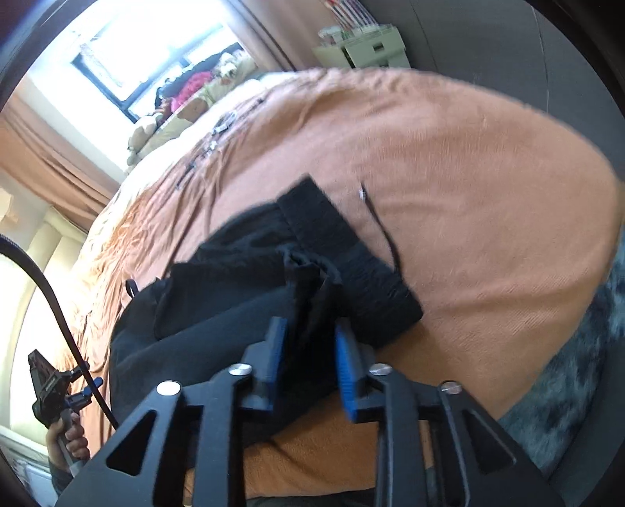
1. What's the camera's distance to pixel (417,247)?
20.4 centimeters.
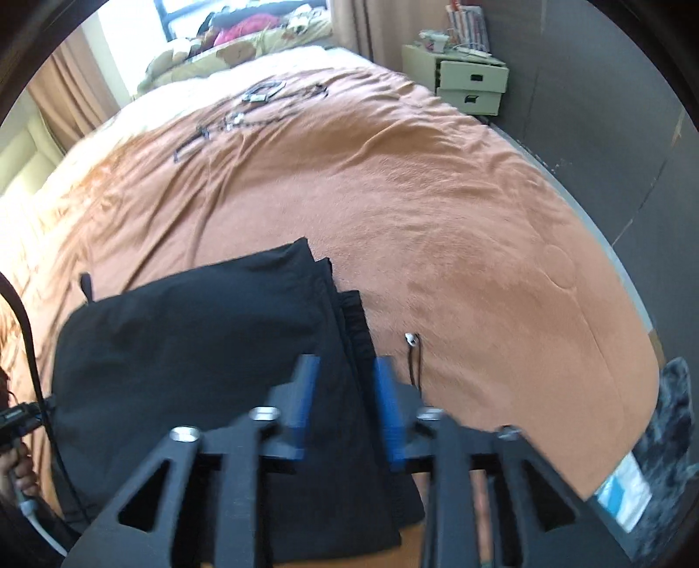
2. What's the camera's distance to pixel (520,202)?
31.1 centimeters.
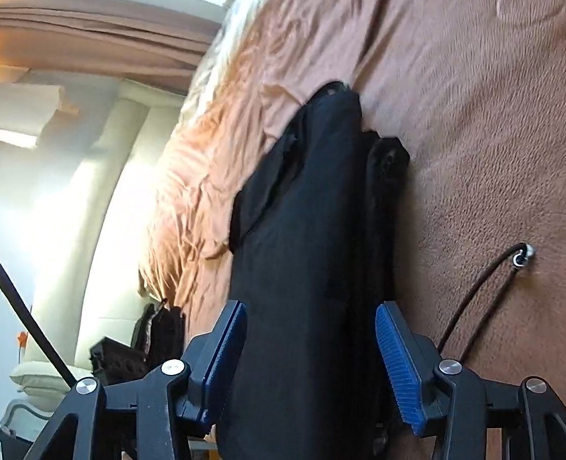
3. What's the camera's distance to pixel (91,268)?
137.4 centimeters.
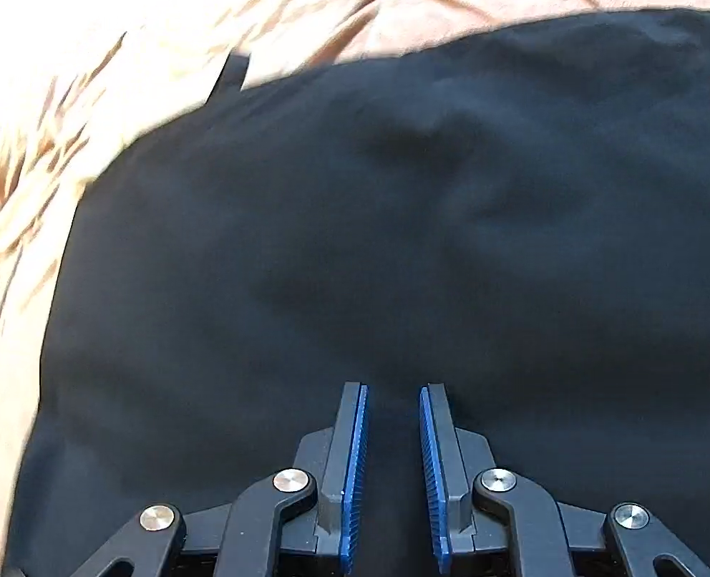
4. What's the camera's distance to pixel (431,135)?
15.7 centimeters.
